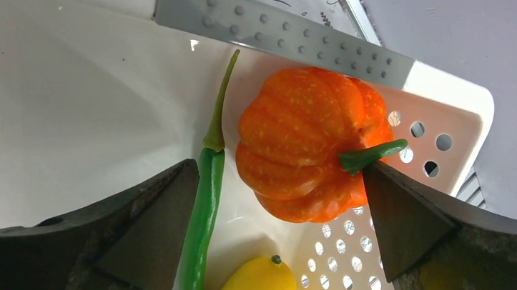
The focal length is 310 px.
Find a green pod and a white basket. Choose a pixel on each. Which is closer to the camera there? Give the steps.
Green pod: pixel (207, 188), depth ≈ 17.0 cm
White basket: pixel (440, 114), depth ≈ 14.7 cm
Depths: 14.7 < 17.0
Answer: white basket
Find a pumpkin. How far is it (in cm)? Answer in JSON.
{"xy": [304, 143], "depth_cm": 12.5}
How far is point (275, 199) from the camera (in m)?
0.13
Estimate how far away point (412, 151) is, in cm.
16.0
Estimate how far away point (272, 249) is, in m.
0.22
